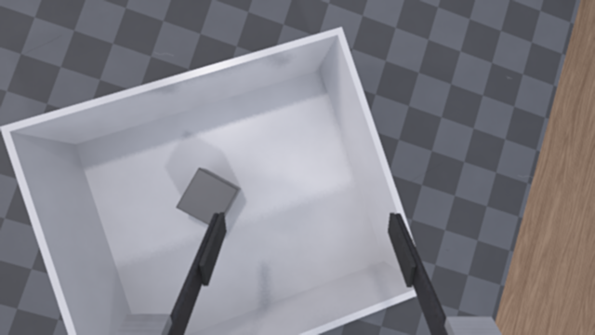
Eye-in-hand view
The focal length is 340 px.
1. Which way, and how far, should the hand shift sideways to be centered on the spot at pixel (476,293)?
164 mm right
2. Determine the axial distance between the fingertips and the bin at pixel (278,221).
Approx. 119 mm
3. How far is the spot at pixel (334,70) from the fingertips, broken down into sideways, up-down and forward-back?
22 mm right; 44 mm up; 147 mm forward
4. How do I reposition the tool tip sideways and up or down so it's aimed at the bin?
24 mm left; 85 mm down
